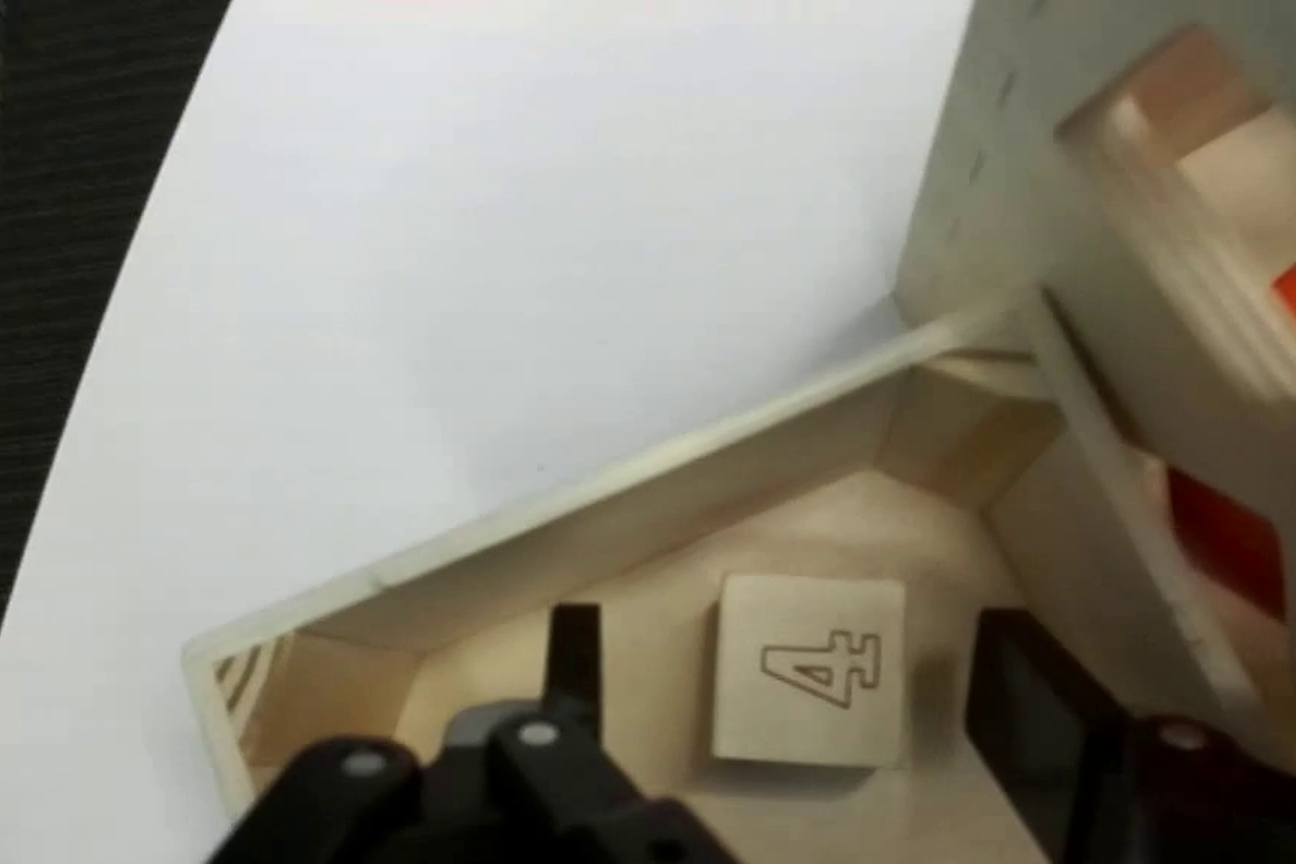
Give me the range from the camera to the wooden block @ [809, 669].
189 mm
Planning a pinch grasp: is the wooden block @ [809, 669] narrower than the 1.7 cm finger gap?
no
